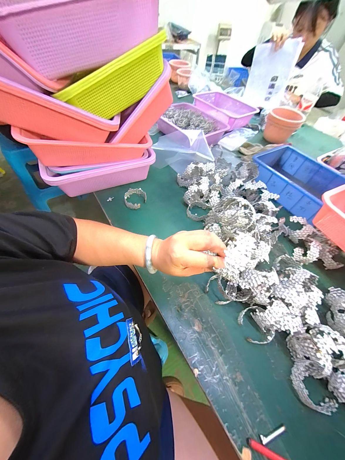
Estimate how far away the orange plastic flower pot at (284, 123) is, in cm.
77.3
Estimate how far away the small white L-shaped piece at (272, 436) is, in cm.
24.1
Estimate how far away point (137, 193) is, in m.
0.465
